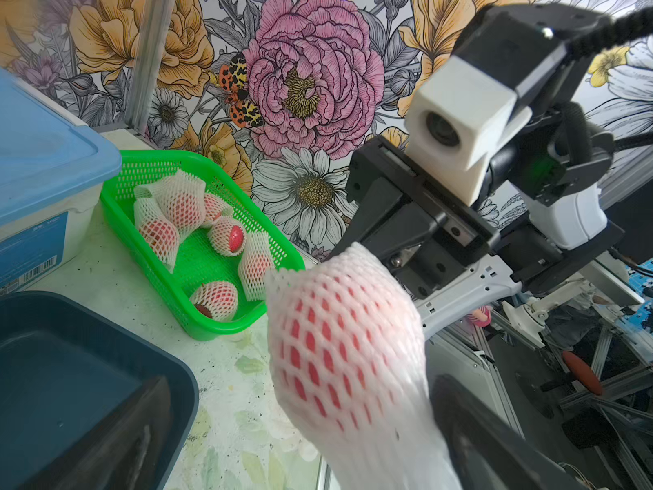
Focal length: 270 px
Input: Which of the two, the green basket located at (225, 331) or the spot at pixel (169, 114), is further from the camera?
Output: The spot at pixel (169, 114) is further.
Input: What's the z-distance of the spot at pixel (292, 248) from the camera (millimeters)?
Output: It's roughly 569 millimeters from the lens.
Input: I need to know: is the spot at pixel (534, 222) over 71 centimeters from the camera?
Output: no
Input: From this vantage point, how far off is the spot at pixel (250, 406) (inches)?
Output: The depth is 16.2 inches.
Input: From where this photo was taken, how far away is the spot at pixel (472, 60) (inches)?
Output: Estimated at 4.4 inches.
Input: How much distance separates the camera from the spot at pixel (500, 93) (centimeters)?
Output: About 10.7 centimeters from the camera.
